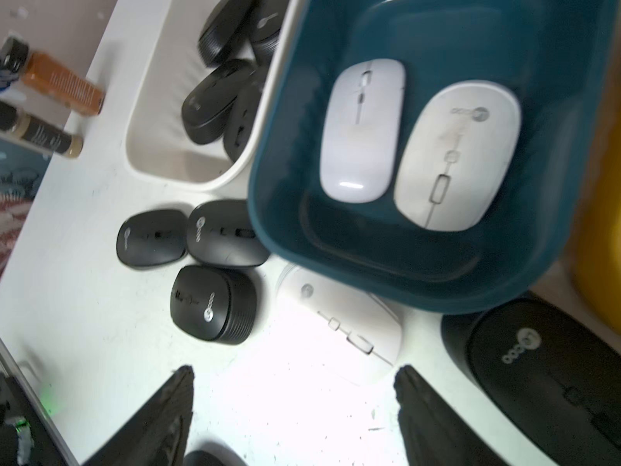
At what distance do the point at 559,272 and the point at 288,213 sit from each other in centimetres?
17.3

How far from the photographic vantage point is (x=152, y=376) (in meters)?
0.26

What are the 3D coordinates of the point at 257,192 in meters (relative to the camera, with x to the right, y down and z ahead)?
(-0.036, -0.025, 0.175)

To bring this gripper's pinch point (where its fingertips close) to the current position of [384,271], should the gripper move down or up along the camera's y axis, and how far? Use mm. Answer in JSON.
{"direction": "up", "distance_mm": 24}

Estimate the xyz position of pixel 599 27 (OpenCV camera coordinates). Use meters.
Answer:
(0.127, -0.085, 0.123)

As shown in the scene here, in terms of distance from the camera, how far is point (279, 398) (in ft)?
0.68

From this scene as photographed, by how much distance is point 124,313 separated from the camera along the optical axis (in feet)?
0.95

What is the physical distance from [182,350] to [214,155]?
0.19 meters

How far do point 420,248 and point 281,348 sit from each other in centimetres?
13.0

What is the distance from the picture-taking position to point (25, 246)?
40.5cm

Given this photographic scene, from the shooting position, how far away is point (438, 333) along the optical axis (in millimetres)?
179

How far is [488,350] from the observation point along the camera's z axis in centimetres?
14.4

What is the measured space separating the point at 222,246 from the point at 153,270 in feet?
0.40

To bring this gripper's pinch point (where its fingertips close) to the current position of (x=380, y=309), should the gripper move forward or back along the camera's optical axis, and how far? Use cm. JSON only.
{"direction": "forward", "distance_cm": 8.0}

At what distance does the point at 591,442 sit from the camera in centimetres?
12.9

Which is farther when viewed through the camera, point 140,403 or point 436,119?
point 140,403

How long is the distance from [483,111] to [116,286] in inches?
15.37

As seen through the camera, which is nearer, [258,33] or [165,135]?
[258,33]

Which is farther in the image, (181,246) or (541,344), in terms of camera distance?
(181,246)

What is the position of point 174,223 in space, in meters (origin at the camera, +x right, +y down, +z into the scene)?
(-0.142, -0.009, 0.261)

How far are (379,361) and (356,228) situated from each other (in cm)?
8.7

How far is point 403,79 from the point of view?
7.82 inches

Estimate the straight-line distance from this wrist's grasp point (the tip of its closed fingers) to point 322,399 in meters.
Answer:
0.12

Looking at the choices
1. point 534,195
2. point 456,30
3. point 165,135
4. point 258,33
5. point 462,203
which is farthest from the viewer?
point 165,135

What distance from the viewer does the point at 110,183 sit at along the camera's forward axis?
34.8 cm

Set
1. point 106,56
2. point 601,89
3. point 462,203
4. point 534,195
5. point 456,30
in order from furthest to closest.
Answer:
point 106,56, point 456,30, point 462,203, point 534,195, point 601,89

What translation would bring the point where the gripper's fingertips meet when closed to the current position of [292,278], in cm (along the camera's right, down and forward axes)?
(-0.8, -1.9, 9.5)
